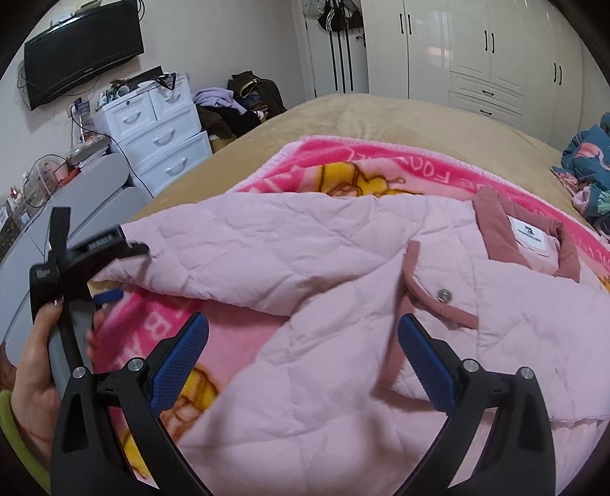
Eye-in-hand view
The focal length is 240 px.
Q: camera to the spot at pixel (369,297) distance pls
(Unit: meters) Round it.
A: 0.21 meters.
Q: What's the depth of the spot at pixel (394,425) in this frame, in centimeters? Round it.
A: 13 centimeters.
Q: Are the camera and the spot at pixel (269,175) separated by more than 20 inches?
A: No.
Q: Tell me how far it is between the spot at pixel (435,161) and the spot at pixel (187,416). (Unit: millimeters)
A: 572 millimeters.
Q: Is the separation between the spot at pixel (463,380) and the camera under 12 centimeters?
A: Yes.
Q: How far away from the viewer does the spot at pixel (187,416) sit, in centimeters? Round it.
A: 16 centimeters.
